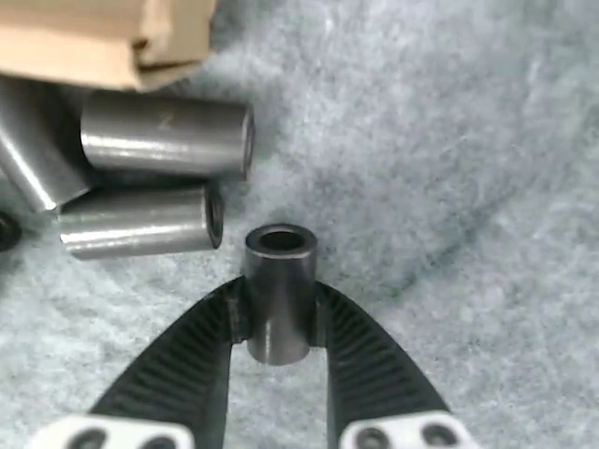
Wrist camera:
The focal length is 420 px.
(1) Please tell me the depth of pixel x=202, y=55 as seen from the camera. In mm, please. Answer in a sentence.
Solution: The distance between the lens and pixel x=202, y=55 is 89 millimeters.
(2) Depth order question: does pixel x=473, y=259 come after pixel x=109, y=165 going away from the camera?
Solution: Yep.
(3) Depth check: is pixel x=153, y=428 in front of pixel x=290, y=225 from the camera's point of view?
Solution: Yep.
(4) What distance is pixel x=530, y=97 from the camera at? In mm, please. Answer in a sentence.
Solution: From the lens, pixel x=530, y=97 is about 101 millimeters away.
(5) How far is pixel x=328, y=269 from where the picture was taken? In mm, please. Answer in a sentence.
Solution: In this image, the depth of pixel x=328, y=269 is roughly 119 millimeters.
